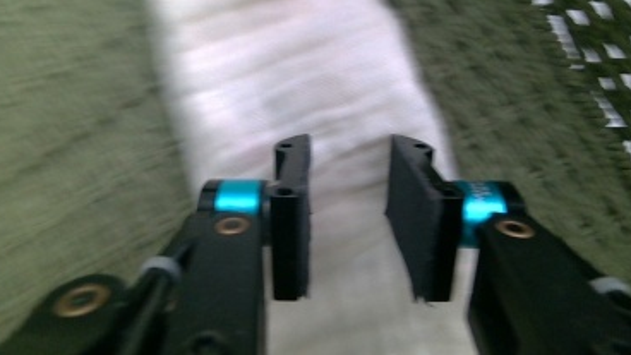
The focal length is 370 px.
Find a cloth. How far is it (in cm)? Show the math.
Location: (294, 54)
Opposite edges: (191, 179), (439, 113)
Size in pixels = √((439 - 191)² + (179 - 113)²) = 257 px
Real size ≈ 9.2 cm
Distance = focal length · real size / size in pixels = 370 · 9.2 / 257 = 13.2 cm
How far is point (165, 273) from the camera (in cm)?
6.1
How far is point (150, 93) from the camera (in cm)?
13.2
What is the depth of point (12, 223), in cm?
13.1
